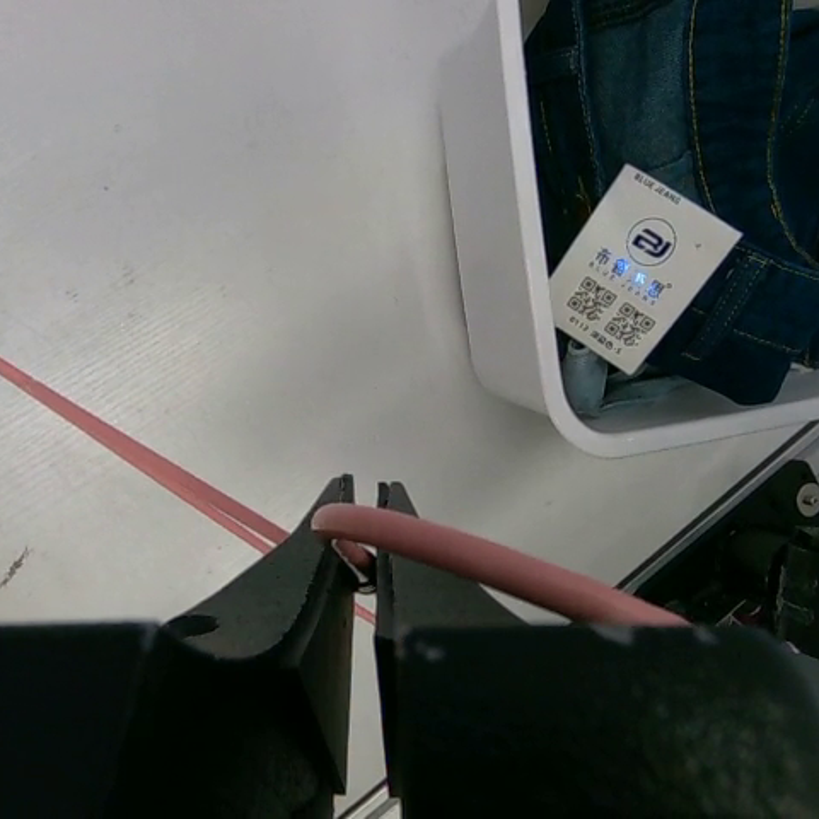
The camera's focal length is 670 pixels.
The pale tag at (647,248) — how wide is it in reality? To fit around the pale tag at (647,248), the fingers should spread 2.5 in.
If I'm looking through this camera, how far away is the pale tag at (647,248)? In this image, the depth of the pale tag at (647,248) is roughly 12.9 in.
